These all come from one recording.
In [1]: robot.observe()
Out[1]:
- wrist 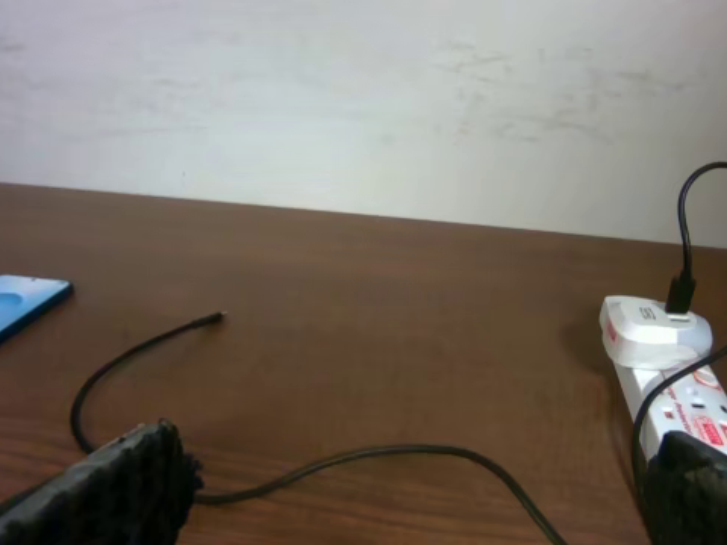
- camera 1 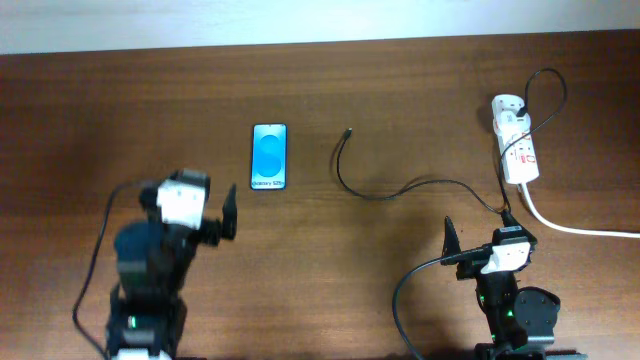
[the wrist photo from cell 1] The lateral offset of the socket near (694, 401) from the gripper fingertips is 17.9 centimetres right.
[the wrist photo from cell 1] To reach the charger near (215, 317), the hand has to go left.
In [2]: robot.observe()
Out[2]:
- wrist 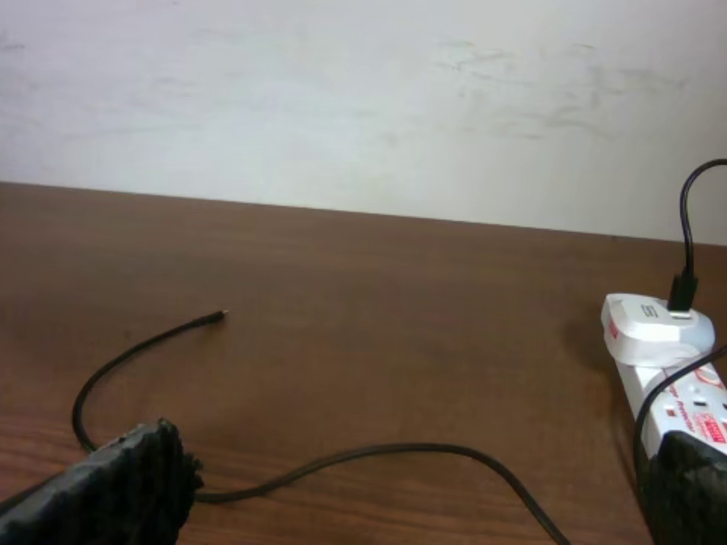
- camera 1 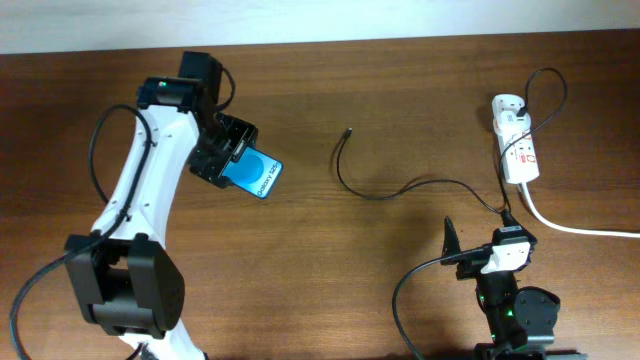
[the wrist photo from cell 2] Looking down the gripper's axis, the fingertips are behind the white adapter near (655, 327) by 22.5 centimetres.
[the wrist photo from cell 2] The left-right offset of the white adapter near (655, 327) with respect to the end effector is 16.1 centimetres right.
